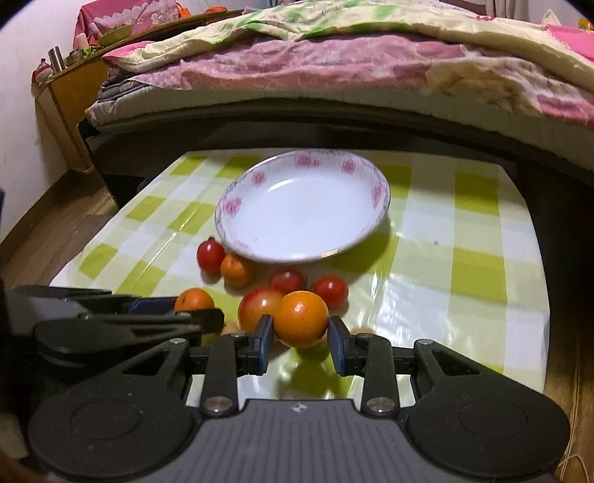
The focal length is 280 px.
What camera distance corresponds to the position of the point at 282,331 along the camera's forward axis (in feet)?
0.446

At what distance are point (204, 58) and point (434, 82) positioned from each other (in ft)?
1.283

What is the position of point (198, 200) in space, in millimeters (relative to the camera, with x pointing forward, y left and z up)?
(372, 145, 82)

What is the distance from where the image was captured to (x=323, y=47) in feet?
0.948

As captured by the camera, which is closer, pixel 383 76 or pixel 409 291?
pixel 409 291

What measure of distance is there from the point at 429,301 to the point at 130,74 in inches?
31.83

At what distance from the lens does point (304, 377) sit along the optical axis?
0.194 m

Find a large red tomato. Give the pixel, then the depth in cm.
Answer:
(259, 306), 20.0 cm

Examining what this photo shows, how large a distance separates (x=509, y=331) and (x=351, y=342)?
0.171 m

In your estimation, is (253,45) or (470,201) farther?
(253,45)

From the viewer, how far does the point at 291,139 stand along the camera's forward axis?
0.392 metres

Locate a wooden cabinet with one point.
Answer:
[70, 108]

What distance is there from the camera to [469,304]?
0.202 metres

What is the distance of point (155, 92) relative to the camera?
436 mm

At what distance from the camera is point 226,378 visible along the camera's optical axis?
0.068 metres

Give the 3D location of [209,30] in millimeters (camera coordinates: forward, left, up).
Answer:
(400, 183, 464)

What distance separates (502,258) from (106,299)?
13.56 inches

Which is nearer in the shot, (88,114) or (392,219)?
(392,219)

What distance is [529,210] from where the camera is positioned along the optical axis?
25.2 centimetres
